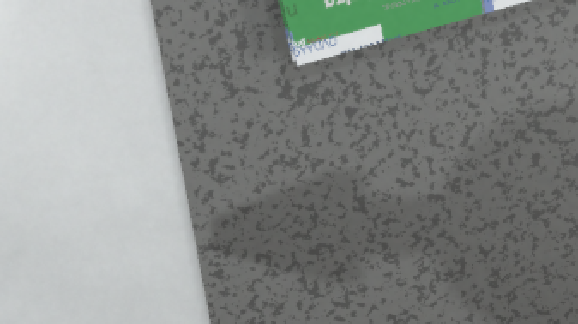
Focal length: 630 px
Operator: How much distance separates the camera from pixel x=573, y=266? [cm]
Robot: 24 centimeters.
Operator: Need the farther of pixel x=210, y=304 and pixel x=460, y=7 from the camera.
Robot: Pixel x=210, y=304.
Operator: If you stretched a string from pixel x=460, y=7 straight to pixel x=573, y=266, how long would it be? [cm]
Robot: 11 centimeters.
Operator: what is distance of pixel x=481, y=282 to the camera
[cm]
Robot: 24 centimeters.
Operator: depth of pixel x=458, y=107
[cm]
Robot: 21 centimeters.
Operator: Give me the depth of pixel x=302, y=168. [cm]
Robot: 21 centimeters.
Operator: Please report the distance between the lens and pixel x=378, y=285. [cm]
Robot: 23 centimeters.
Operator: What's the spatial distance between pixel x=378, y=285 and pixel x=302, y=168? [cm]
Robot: 5 centimeters.
